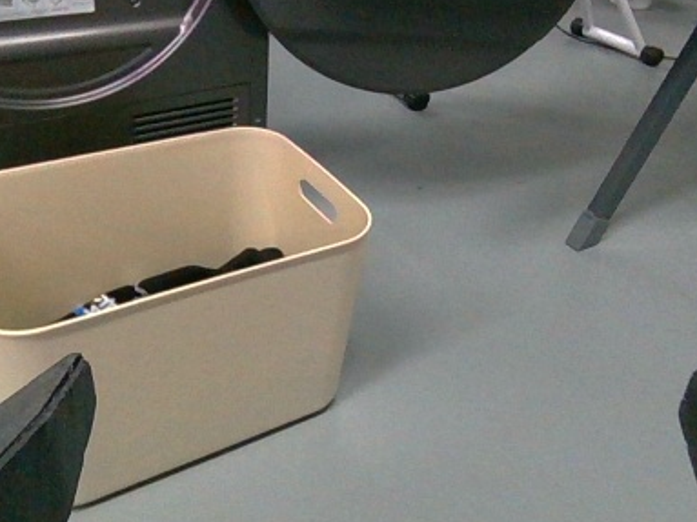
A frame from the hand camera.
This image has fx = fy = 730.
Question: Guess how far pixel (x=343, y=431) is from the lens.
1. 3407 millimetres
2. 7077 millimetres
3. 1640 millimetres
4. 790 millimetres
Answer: 4. 790 millimetres

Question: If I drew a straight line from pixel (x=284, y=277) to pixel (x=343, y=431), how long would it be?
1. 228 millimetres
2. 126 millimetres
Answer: 1. 228 millimetres

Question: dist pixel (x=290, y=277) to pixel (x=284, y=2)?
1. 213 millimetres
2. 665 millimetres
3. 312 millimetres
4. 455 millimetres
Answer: 4. 455 millimetres

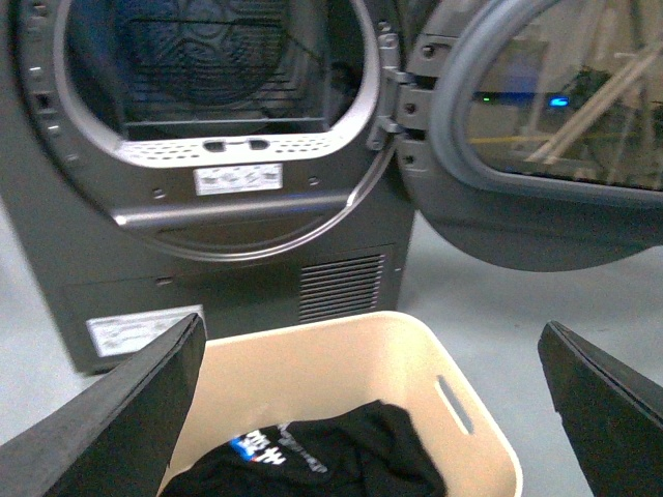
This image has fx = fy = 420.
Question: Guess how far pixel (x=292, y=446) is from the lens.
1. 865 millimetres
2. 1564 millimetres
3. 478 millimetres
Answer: 3. 478 millimetres

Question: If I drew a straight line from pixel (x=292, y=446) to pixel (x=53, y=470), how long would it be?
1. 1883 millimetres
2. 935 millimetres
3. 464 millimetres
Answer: 3. 464 millimetres

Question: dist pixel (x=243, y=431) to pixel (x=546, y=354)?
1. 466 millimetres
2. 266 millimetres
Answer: 1. 466 millimetres

